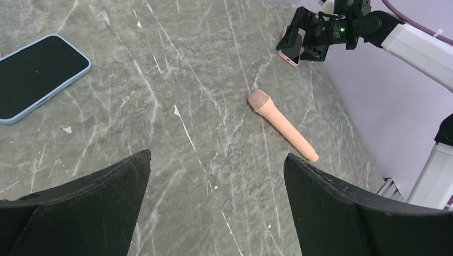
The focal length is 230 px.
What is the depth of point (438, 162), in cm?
43.4
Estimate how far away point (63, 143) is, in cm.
33.0
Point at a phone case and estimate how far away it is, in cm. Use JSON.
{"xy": [19, 117], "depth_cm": 30.7}
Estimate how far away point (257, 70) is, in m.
0.606
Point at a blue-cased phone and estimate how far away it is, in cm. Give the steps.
Location: (47, 64)
Endpoints: (16, 50), (49, 99)
Apparent size = √((49 − 16)² + (99 − 50)²) = 59 px
Actual size ≈ 8.5 cm
Depth = focal length × actual size ÷ apparent size = 230 × 8.5 ÷ 59 = 33.1 cm
